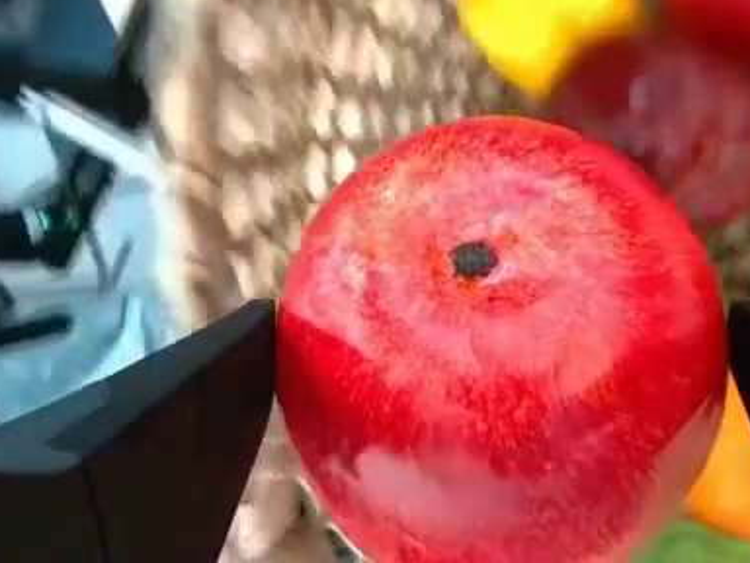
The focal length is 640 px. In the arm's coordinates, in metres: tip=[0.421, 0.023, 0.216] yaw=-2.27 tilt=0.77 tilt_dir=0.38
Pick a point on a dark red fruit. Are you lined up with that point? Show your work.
Dark red fruit: pixel (655, 94)
Where the gripper would land, going straight down: (513, 323)
Error right in the image ≈ -0.015 m, ignoring height (the point only appears right of the landing spot because of the viewpoint)
Error up in the image ≈ 0.054 m
Image right, in the arm's axes = (cos(yaw), sin(yaw)) = (cos(-2.27), sin(-2.27)) = (-0.644, -0.765)
Image up, in the arm's axes = (-sin(yaw), cos(yaw)) = (0.765, -0.644)
Move = error right * image right + error up * image up = -0.015 * (-0.644, -0.765) + 0.054 * (0.765, -0.644) = (0.051, -0.023) m
Goal = tip + move = (0.421, 0.023) + (0.051, -0.023) = (0.472, 0.000) m
Distance to move = sqrt(0.051^2 + (-0.023)^2) = 0.056 m
Lined up (within 0.02 m)? 0.056 >= 0.02, so no
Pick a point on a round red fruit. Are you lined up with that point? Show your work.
Round red fruit: pixel (502, 337)
Where the gripper would land, going straight down: (513, 323)
Error right in the image ≈ 0.013 m
Error up in the image ≈ 0.003 m
Image right, in the arm's axes = (cos(yaw), sin(yaw)) = (cos(-2.27), sin(-2.27)) = (-0.644, -0.765)
Image up, in the arm's axes = (-sin(yaw), cos(yaw)) = (0.765, -0.644)
Move = error right * image right + error up * image up = 0.013 * (-0.644, -0.765) + 0.003 * (0.765, -0.644) = (-0.006, -0.012) m
Goal = tip + move = (0.421, 0.023) + (-0.006, -0.012) = (0.415, 0.011) m
Distance to move = sqrt((-0.006)^2 + (-0.012)^2) = 0.013 m
Lined up (within 0.02 m)? 0.013 < 0.02, so yes
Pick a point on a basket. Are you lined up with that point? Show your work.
Basket: pixel (315, 57)
Where the gripper would land, going straight down: (513, 323)
Error right in the image ≈ -0.126 m
Error up in the image ≈ 0.073 m
Image right, in the arm's axes = (cos(yaw), sin(yaw)) = (cos(-2.27), sin(-2.27)) = (-0.644, -0.765)
Image up, in the arm's axes = (-sin(yaw), cos(yaw)) = (0.765, -0.644)
Move = error right * image right + error up * image up = -0.126 * (-0.644, -0.765) + 0.073 * (0.765, -0.644) = (0.137, 0.049) m
Goal = tip + move = (0.421, 0.023) + (0.137, 0.049) = (0.558, 0.072) m
Distance to move = sqrt(0.137^2 + 0.049^2) = 0.145 m
Lined up (within 0.02 m)? 0.145 >= 0.02, so no
